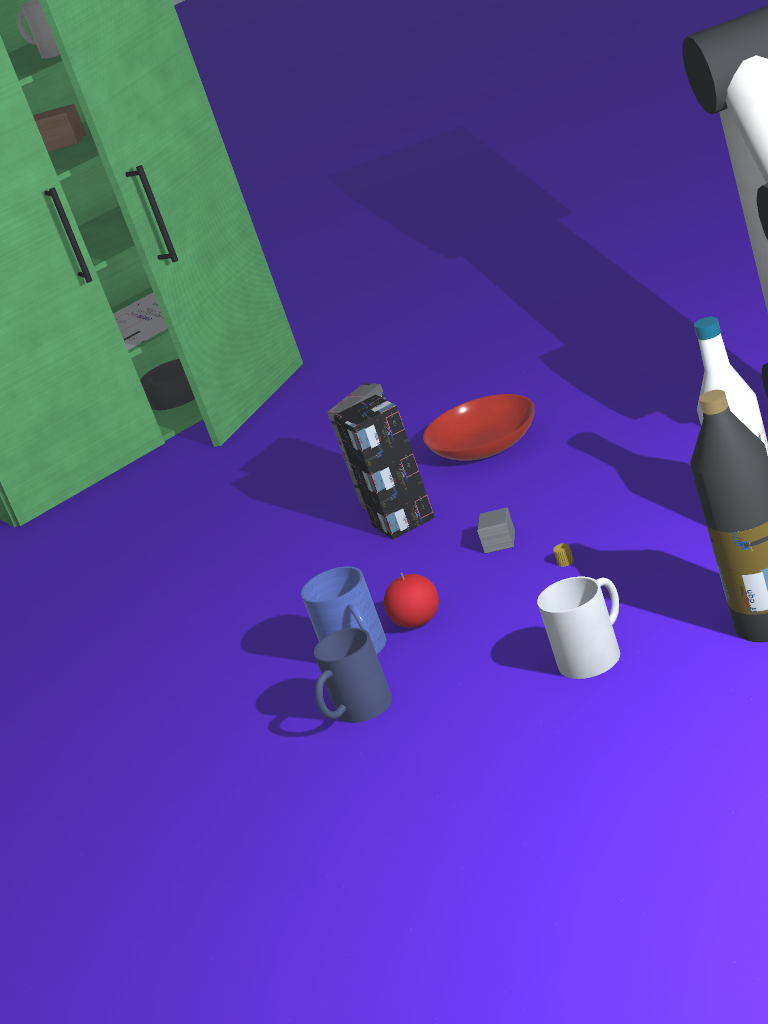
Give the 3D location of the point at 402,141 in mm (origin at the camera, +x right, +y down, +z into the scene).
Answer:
(44, -886, 4623)

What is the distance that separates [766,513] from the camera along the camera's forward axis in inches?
87.68

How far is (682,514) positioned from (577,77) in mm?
2265

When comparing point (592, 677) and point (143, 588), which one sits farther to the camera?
point (143, 588)

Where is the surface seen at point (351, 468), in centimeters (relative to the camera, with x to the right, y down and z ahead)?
(-4.9, -6.6, 291.3)

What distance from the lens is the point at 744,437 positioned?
7.223ft

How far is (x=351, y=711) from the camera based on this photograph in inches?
95.14

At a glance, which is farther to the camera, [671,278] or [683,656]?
[671,278]

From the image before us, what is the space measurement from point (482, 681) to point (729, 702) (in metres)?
0.339

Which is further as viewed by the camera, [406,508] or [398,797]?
[406,508]

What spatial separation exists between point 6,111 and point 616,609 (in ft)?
4.550

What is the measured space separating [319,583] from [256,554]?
0.363 metres

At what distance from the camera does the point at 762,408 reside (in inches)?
111.41

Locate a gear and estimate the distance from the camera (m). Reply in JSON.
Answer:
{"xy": [563, 554], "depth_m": 2.595}

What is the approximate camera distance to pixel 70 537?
3195 mm

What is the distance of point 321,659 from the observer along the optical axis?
2.395 meters

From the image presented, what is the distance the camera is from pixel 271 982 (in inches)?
79.97

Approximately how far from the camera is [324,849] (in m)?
2.209

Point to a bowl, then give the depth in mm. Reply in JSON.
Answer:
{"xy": [480, 427], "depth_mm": 3056}
